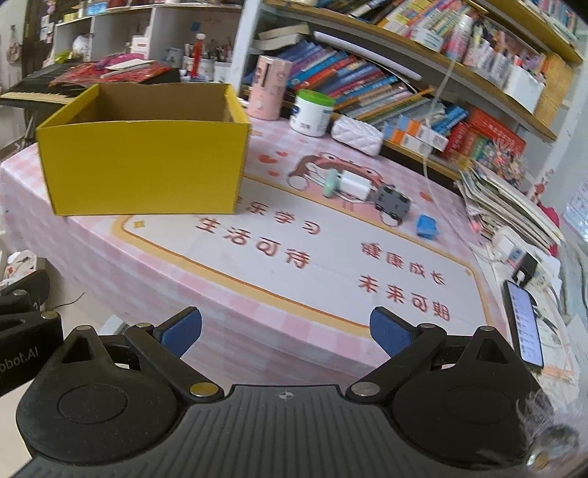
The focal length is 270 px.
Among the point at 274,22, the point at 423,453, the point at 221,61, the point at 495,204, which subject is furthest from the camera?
the point at 221,61

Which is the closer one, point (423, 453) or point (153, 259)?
point (423, 453)

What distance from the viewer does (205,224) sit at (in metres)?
0.307

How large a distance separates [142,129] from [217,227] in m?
0.139

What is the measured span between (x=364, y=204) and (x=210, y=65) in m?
0.780

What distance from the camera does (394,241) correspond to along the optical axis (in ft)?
1.256

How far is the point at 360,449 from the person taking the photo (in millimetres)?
38

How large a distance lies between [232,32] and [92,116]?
774 mm

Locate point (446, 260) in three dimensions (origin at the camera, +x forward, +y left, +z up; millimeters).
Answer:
(384, -260, -25)

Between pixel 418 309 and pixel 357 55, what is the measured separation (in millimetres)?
667

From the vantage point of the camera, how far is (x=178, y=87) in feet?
1.211

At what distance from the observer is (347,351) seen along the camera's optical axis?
0.761ft

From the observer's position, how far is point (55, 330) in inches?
2.54

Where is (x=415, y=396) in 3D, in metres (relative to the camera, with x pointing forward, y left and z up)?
(0.051, -0.030, -0.035)

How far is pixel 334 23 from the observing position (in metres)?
0.580

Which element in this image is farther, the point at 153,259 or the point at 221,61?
the point at 221,61

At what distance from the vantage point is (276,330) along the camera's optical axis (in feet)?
0.766

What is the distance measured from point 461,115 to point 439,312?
0.614m

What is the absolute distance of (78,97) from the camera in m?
0.253

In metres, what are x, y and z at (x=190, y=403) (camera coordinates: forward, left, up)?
(0.053, 0.021, -0.036)

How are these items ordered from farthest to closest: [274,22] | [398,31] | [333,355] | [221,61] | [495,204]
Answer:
[221,61] → [274,22] → [398,31] → [495,204] → [333,355]

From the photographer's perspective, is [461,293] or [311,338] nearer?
[311,338]

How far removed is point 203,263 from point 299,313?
10.6cm
